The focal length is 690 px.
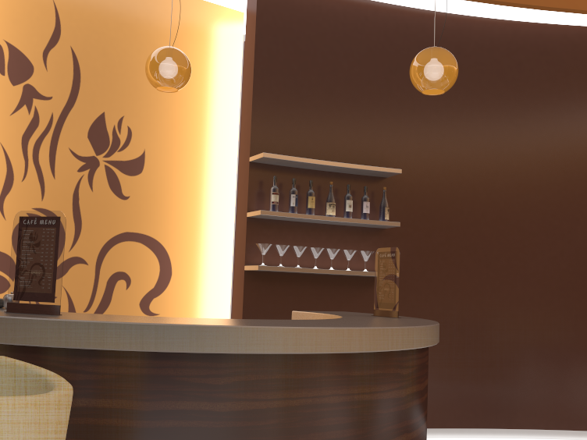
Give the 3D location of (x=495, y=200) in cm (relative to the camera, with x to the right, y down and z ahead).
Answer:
(181, -17, 627)

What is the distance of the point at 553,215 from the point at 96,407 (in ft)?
16.4

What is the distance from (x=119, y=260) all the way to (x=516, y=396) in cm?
364

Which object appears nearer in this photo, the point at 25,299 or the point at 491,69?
the point at 25,299

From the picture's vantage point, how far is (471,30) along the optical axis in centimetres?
638

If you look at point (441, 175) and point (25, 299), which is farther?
point (441, 175)

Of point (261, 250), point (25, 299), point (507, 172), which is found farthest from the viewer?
point (507, 172)

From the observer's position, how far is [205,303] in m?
6.07

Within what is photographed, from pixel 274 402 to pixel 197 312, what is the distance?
3.52 meters

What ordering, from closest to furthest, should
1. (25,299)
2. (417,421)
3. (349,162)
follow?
(25,299)
(417,421)
(349,162)

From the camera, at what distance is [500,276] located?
6.21 m

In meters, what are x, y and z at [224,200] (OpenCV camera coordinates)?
(-0.62, -0.18, 6.24)

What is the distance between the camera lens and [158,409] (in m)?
2.46

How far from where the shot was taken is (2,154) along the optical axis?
5.13m

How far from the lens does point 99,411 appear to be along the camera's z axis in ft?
8.00

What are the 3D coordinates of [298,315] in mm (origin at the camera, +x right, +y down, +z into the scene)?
(32, 620, 4484)

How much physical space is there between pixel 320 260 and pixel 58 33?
2.77 meters

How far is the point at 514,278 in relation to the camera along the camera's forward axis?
20.5 ft

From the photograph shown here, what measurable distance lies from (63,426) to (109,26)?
4.71 meters

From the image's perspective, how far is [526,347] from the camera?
6186 millimetres

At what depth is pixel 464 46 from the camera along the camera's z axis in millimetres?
6349

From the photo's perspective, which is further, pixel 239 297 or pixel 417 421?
pixel 239 297

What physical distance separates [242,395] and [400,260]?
3.66 metres
